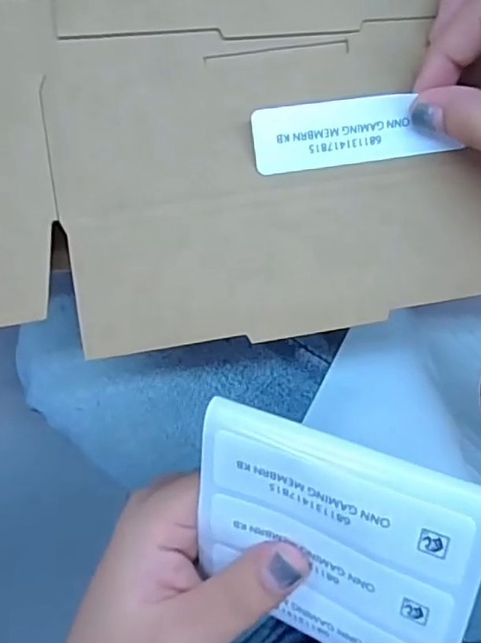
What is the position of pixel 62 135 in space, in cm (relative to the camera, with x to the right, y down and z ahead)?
(-6.0, -6.2, 20.0)

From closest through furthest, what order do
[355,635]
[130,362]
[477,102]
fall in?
[477,102] → [355,635] → [130,362]

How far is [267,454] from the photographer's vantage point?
180 mm

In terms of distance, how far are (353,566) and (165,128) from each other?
149 millimetres

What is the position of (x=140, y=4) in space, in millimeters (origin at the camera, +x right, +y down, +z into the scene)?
(-34, -107, 194)

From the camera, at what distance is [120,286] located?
0.206 m

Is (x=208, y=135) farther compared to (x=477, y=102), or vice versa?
(x=208, y=135)

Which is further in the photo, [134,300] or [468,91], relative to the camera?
[134,300]

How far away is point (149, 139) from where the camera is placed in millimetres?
201

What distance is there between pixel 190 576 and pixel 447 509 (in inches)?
3.68

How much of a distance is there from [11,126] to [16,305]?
0.059 metres

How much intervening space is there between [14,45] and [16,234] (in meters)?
0.063

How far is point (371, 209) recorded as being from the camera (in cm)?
20.5

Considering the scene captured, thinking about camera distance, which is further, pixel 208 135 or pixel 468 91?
pixel 208 135

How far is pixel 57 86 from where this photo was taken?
198 millimetres

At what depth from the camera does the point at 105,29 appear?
0.636 feet

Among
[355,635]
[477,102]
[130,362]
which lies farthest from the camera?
[130,362]

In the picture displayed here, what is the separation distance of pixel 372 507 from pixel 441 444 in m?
0.162

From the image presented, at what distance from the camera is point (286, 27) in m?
0.194

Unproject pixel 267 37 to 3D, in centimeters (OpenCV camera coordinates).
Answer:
(0.9, -9.7, 19.4)

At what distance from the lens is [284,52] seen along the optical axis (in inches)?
7.67

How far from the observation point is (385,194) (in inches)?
8.04

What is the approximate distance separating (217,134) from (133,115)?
2.9cm
